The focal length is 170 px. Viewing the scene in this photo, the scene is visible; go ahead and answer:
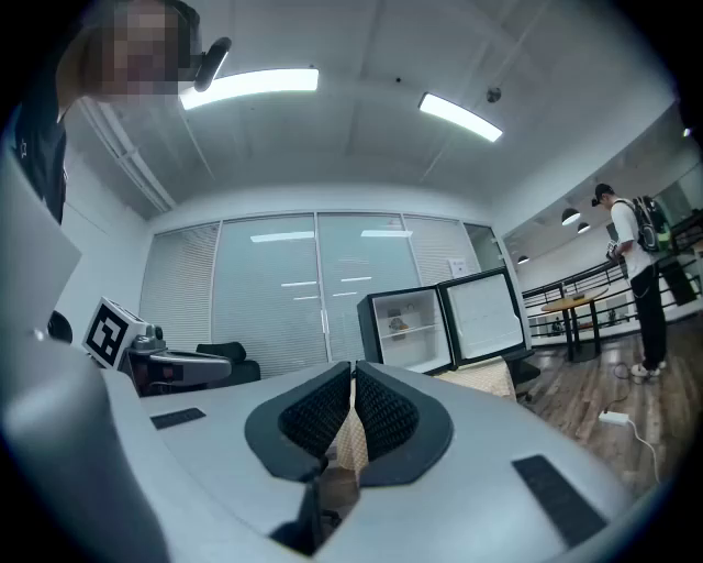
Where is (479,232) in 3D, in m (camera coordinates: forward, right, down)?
(2.412, 2.211, -0.858)

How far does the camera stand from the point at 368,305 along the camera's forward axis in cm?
82.6

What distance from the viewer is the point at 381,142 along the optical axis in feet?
6.889

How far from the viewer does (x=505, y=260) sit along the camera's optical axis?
2277mm

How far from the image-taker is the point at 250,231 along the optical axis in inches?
62.78

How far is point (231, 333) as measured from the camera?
1.275 metres

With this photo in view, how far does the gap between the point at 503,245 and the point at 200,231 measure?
4.559 metres

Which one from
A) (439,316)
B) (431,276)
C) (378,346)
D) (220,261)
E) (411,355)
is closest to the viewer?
(378,346)

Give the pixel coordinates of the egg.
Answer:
(401,327)

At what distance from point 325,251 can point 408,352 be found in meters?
1.217

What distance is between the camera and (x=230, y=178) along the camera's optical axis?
1.724 meters

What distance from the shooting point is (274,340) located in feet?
4.404

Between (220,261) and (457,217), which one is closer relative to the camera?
(220,261)

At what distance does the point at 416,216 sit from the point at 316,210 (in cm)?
131.9

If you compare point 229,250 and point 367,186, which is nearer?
point 229,250

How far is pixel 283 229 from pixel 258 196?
606 millimetres

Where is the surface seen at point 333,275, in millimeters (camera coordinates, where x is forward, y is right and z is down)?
(1625, -183, -64)

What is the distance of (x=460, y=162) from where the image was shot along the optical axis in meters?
2.272
